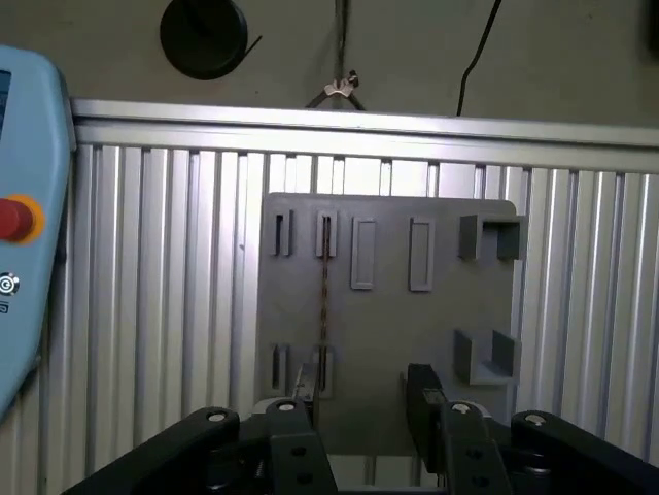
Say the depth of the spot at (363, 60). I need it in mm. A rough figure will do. 1101 millimeters
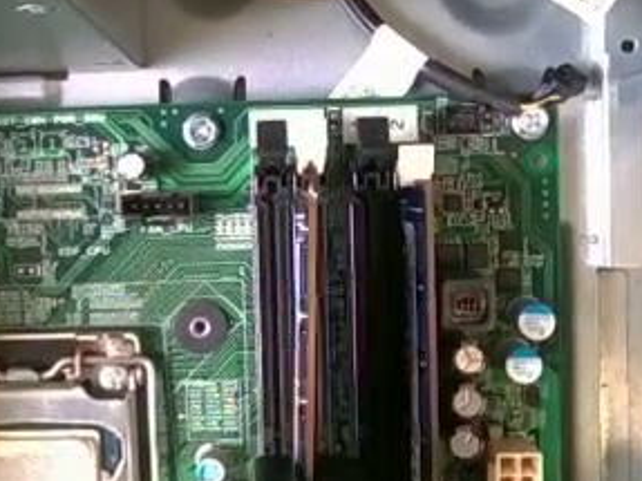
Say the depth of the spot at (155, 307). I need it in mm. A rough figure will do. 196 millimeters
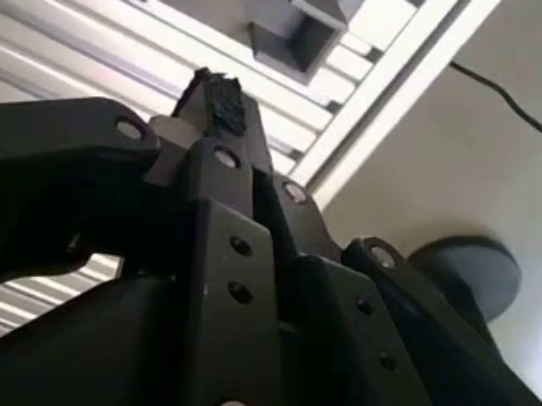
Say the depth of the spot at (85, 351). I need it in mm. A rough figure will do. 72 millimeters
